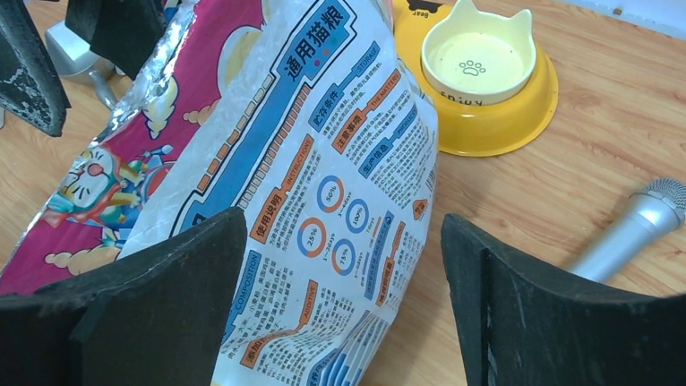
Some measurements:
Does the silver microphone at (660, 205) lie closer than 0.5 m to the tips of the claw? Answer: Yes
